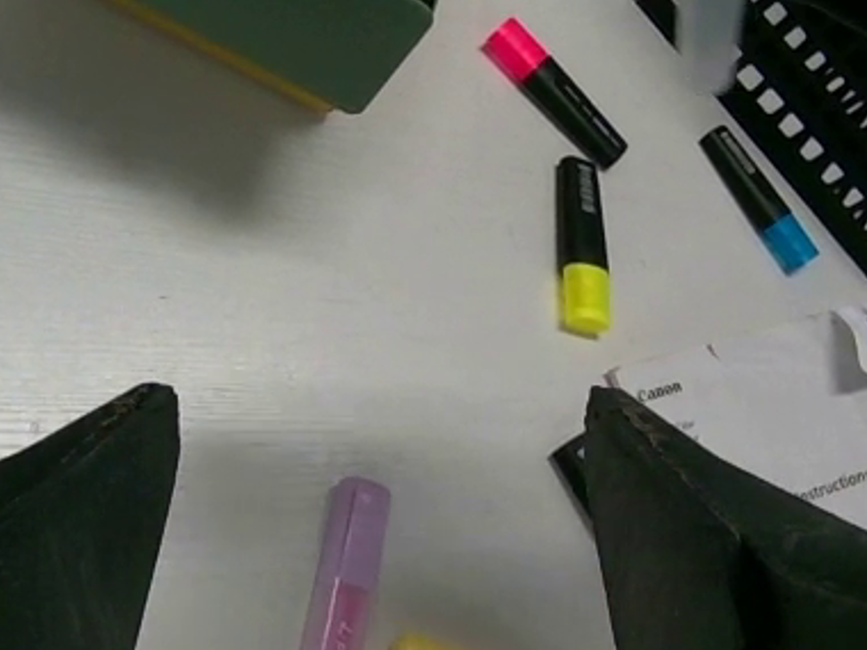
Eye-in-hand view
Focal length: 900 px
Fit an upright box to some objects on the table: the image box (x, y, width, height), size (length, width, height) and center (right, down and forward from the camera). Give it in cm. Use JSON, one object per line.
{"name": "black yellow highlighter", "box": [557, 157, 54, 181], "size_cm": [10.2, 2.4, 1.6], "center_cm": [7.9, -4.3, 49.1]}

